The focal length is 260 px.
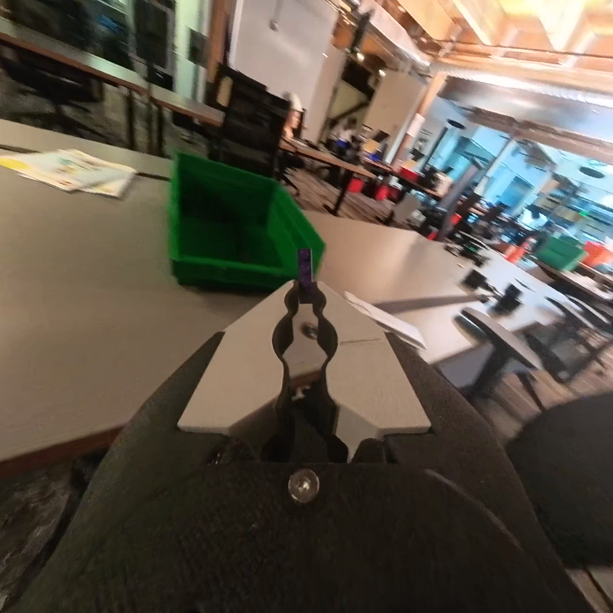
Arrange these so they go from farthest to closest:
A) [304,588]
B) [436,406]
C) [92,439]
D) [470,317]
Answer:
[470,317], [92,439], [436,406], [304,588]

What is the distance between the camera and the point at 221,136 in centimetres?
191.6

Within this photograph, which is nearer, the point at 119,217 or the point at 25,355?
the point at 25,355

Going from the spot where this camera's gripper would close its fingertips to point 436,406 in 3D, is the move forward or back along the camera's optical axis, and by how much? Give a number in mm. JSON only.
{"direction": "back", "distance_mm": 84}

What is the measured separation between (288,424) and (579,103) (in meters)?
6.84

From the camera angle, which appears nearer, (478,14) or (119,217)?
(119,217)

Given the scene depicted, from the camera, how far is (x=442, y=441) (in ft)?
0.20

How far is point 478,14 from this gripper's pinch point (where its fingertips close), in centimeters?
683.8

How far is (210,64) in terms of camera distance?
393.3 cm

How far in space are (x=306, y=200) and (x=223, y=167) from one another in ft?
11.94

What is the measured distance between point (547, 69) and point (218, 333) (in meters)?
6.79

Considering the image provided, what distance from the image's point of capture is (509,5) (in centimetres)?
414.2

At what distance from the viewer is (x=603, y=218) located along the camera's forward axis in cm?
440.2

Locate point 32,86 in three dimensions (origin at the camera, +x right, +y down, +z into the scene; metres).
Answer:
(-2.131, -1.711, 1.999)

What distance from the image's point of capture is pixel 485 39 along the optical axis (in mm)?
4531

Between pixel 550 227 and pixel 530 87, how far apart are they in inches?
93.41

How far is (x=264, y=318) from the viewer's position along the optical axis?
0.10m

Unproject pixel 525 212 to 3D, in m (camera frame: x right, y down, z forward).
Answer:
(4.256, -1.817, 4.987)

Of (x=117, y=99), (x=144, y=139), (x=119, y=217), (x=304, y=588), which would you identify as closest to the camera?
(x=304, y=588)

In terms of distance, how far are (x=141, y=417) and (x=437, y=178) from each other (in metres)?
4.85

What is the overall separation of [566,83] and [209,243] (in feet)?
20.85

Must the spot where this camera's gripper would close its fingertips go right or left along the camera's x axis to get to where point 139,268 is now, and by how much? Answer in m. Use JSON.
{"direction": "left", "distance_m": 0.231}

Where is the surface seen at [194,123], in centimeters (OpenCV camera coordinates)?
(-89.1, -146.1, 204.8)

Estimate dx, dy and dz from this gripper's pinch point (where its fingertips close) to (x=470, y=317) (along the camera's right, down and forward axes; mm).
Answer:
(506, 49, 642)

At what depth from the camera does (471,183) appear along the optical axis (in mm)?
1531

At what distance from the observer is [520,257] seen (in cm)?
495.0

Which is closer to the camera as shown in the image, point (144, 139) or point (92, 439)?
point (92, 439)
